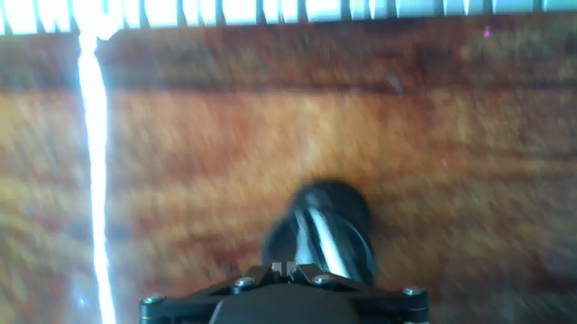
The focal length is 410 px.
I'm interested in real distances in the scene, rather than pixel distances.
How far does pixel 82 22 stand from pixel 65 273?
29.2cm

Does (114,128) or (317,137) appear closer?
(317,137)

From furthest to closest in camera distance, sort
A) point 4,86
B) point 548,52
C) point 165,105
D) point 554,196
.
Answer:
point 4,86
point 165,105
point 554,196
point 548,52

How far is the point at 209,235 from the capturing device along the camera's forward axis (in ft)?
1.459

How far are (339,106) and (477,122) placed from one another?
0.411 feet

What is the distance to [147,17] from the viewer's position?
1.337ft

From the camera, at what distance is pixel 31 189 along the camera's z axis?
47.5 centimetres

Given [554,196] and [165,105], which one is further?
[165,105]

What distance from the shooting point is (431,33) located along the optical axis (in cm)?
36.3

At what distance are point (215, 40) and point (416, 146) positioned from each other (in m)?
0.219

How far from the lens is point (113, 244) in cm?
47.0

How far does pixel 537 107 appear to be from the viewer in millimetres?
359

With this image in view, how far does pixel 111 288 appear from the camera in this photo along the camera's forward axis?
0.483 meters

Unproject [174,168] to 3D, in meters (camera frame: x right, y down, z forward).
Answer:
(-0.125, 0.011, 0.436)

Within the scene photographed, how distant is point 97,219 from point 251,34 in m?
0.273

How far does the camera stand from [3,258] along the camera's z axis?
1.653 feet

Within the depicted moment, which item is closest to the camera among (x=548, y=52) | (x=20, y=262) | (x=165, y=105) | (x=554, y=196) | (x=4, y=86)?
(x=548, y=52)

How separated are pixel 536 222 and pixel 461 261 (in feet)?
0.252

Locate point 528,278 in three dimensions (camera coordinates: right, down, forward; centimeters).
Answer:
(22.6, 11.5, 39.0)

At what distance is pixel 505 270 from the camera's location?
0.392 metres

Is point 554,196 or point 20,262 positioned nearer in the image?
point 554,196

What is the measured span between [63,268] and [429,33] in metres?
0.481

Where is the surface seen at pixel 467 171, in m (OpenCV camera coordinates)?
(0.164, 0.012, 0.381)
